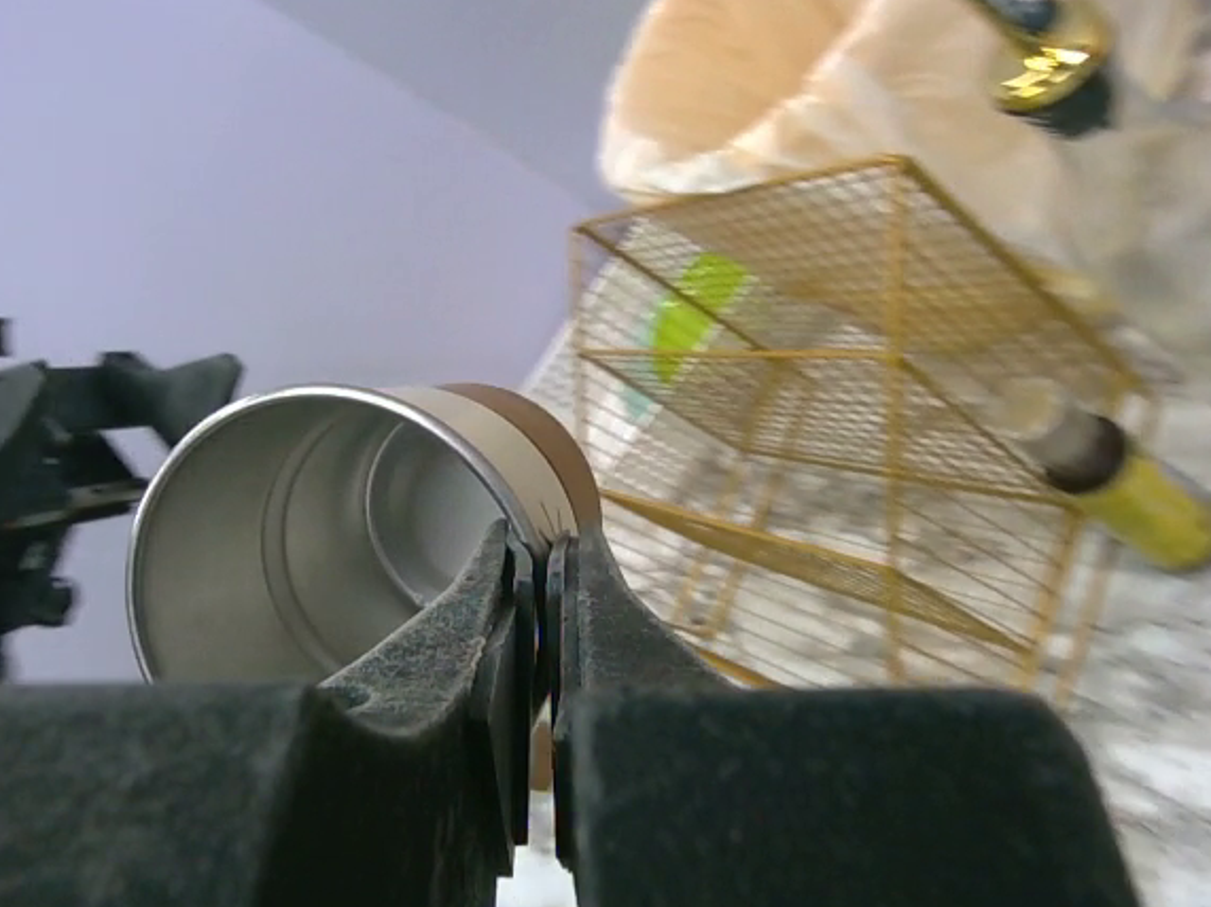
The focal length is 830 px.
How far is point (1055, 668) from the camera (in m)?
0.42
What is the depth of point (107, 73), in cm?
75.5
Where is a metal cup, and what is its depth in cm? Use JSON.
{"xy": [314, 516], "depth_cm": 18.2}
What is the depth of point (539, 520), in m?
0.14
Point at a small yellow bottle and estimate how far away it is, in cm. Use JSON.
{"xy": [1148, 505], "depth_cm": 34.9}
